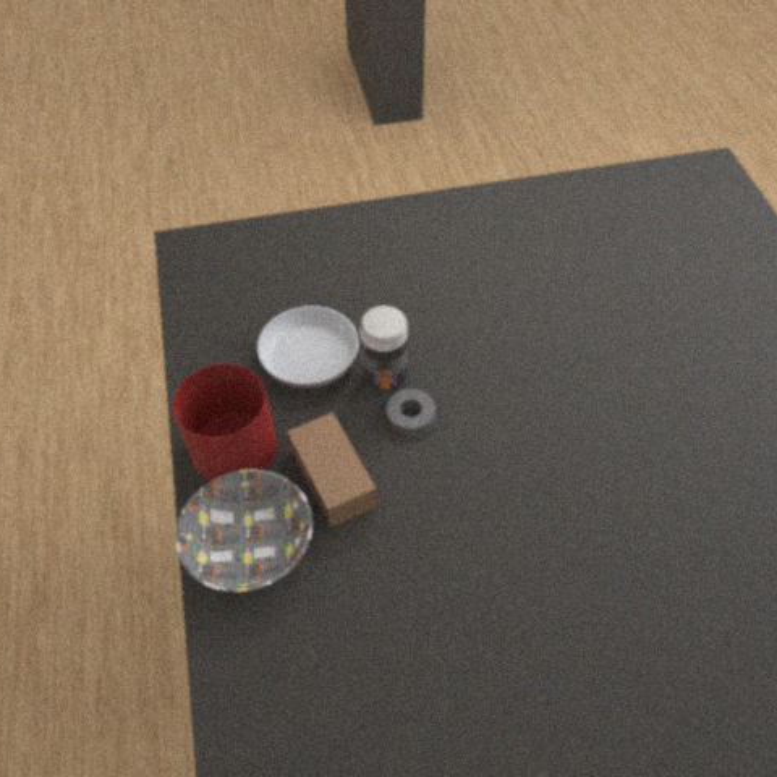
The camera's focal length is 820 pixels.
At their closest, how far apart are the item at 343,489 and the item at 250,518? 1.7cm
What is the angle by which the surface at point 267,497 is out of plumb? 47 deg
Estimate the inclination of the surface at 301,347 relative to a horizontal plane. 0 deg
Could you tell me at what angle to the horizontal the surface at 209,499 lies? 48 deg
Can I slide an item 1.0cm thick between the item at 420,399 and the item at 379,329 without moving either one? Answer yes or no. yes
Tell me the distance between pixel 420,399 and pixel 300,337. 22.3cm
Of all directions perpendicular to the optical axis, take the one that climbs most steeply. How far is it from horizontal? 37 deg
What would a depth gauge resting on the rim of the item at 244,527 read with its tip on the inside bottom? 3.8cm
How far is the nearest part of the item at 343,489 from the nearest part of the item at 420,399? 7.5cm
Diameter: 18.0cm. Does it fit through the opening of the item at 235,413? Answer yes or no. no
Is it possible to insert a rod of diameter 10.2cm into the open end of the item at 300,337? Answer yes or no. yes
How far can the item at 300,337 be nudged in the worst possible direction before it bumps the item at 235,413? 5.5cm
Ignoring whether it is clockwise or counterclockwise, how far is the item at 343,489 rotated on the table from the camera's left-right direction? 63 deg
